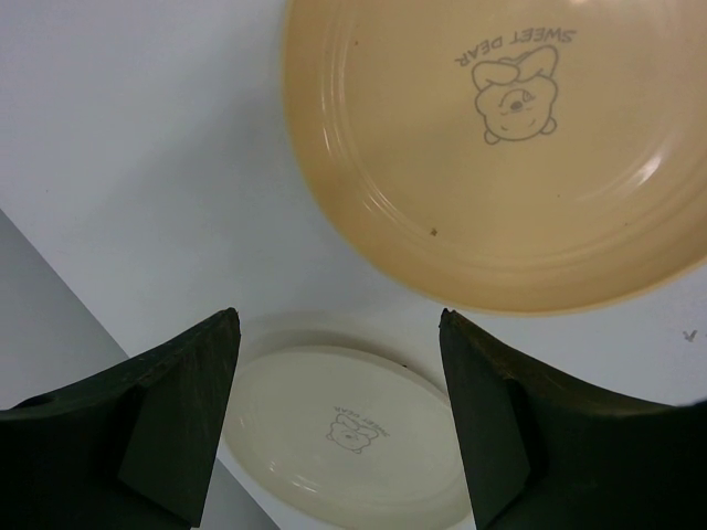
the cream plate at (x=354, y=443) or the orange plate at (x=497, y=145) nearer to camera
It's the orange plate.
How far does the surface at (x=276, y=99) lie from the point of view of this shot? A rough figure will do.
The camera is 8 inches from the surface at (x=276, y=99).
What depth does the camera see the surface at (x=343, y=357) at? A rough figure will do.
Estimated at 11 inches.
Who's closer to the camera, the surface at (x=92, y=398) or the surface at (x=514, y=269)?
The surface at (x=92, y=398) is the nearer one.
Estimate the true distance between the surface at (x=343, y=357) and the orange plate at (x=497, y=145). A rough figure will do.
roughly 7 inches
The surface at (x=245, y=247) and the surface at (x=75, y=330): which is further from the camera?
The more distant is the surface at (x=75, y=330).
